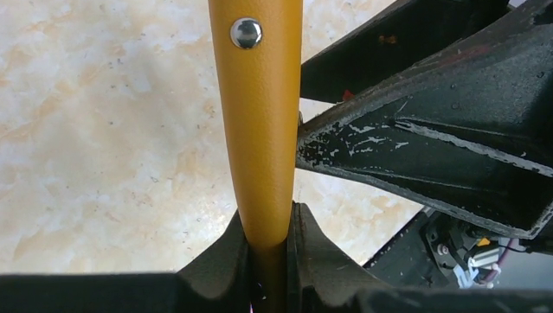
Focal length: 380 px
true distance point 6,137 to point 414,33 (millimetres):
236
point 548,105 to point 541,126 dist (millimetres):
7
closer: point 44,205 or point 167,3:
point 44,205
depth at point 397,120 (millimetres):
112
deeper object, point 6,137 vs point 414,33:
point 6,137
